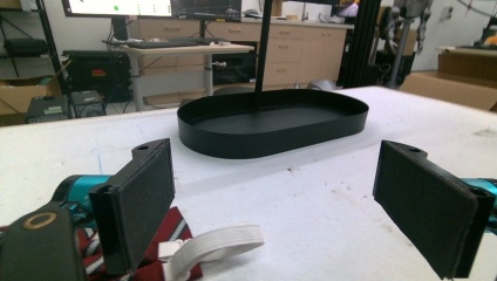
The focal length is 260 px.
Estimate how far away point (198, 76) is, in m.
2.038
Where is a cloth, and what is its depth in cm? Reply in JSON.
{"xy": [176, 228], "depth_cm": 17.9}
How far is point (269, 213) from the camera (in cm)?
20.4
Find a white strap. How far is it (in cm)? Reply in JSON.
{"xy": [213, 242], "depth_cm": 13.5}
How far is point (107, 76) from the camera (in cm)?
241.0
